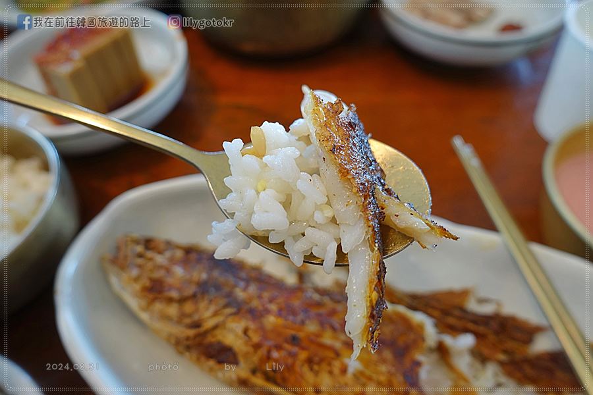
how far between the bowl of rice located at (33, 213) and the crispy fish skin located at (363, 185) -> 15.5 cm
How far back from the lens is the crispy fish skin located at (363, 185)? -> 18.1 cm
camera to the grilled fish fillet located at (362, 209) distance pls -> 17.9 cm
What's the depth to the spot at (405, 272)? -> 25.8 cm
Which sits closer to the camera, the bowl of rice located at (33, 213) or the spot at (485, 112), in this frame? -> The bowl of rice located at (33, 213)
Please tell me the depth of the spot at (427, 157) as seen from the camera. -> 32.0 cm
